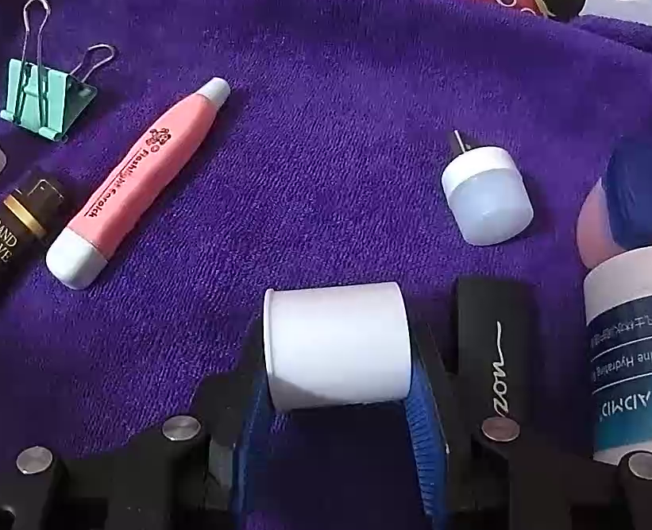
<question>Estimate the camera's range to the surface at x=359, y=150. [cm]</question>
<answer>15.8 cm</answer>
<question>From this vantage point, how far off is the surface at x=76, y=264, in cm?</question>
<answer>13.1 cm</answer>
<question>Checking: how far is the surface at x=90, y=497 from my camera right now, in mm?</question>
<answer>69 mm</answer>
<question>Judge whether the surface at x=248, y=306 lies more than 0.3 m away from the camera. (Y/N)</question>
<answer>N</answer>
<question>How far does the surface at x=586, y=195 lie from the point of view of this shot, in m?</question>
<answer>0.147 m</answer>
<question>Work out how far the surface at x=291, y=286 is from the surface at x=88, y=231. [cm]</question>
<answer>6.3 cm</answer>
